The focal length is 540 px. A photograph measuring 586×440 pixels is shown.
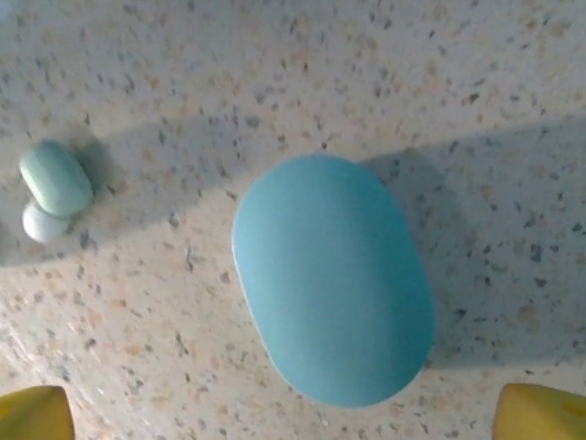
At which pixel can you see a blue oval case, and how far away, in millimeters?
[330,279], 120 millimeters

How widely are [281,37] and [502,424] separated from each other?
0.109 m

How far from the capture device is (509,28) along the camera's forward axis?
0.146m

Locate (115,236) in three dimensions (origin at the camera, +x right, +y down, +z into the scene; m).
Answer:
(-0.050, 0.005, 0.151)

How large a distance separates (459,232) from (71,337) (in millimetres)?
112

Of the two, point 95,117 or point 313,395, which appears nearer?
point 313,395

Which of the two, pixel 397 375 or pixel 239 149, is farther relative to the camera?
pixel 239 149

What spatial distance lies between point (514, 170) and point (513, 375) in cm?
5.5

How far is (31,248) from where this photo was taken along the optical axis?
152 mm

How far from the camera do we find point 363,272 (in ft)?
0.395

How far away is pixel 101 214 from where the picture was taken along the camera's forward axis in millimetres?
151

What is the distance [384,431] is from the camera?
0.480 feet

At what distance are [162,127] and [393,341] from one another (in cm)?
8.5

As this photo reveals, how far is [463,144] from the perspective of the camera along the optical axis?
0.480 ft

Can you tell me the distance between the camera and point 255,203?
12.7cm

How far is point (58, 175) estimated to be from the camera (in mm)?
139

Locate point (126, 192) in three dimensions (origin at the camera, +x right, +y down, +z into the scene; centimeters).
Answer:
(-4.7, -0.8, 15.1)
